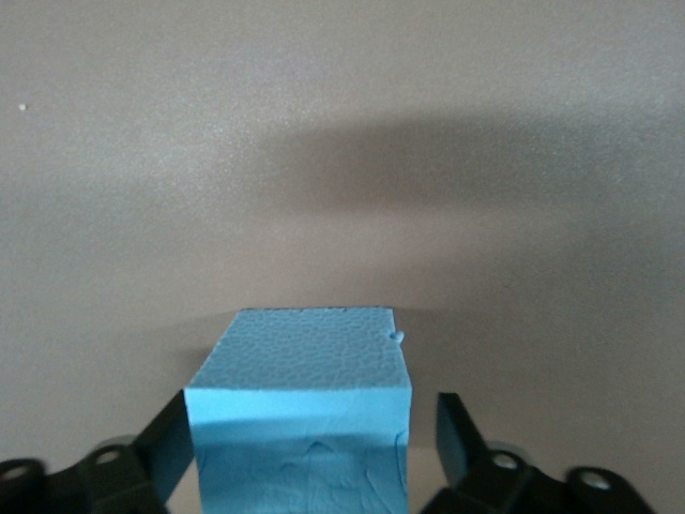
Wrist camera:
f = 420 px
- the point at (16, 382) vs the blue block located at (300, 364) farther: The point at (16, 382)
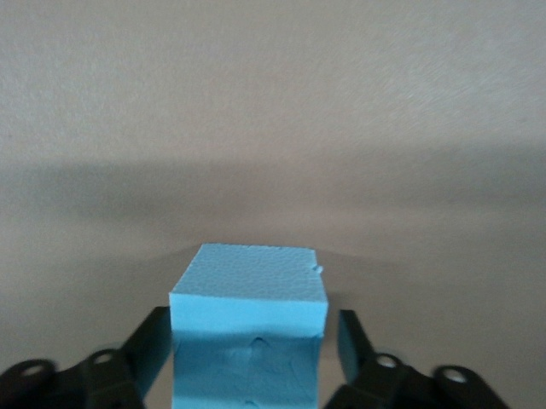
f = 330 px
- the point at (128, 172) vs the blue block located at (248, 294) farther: The point at (128, 172)
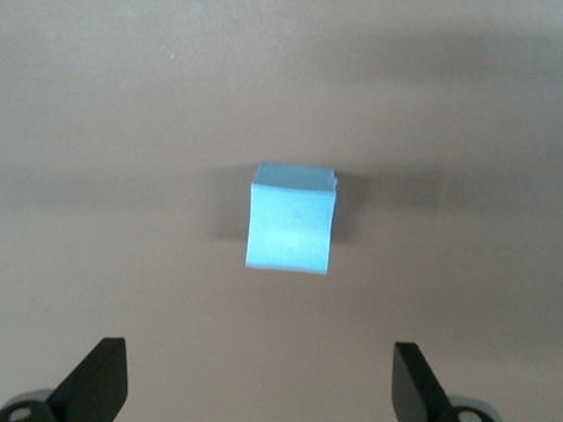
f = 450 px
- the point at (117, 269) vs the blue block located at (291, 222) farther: The point at (117, 269)
